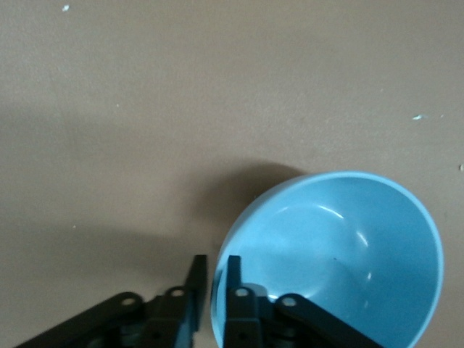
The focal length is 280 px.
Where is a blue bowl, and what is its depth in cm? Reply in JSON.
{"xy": [344, 239], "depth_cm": 18.6}
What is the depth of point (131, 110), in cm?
16.5
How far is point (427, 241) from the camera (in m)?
0.162
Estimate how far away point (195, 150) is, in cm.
17.5
